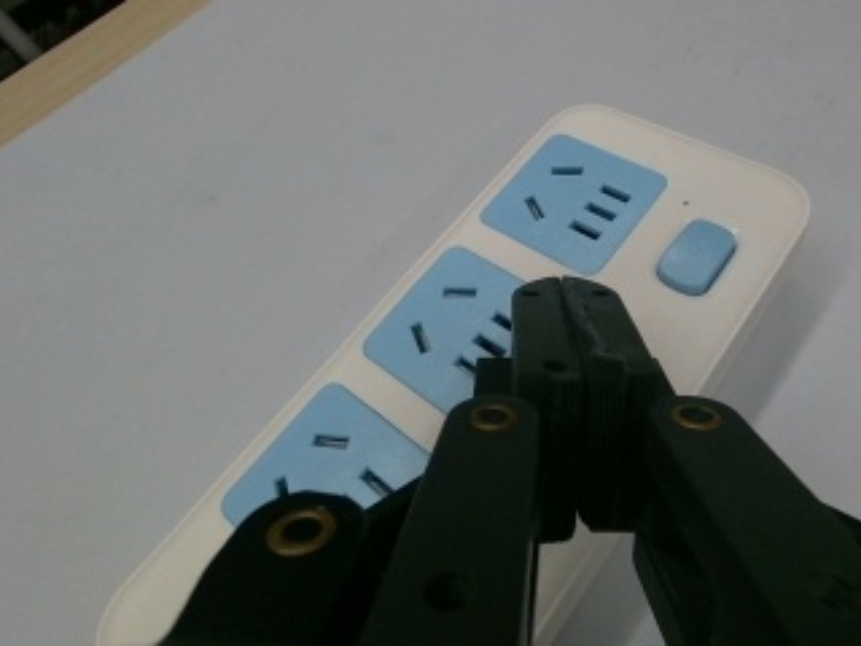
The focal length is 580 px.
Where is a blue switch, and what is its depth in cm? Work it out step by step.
Position in the image: (695, 257)
Endpoints: (673, 242), (719, 271)
Apparent size = √((719 - 673)² + (271 - 242)²) = 54 px
Actual size ≈ 1.2 cm
Depth = focal length · actual size / apparent size = 580 · 1.2 / 54 = 12.9 cm
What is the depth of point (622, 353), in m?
0.08
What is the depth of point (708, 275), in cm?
12.4
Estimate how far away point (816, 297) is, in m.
0.14
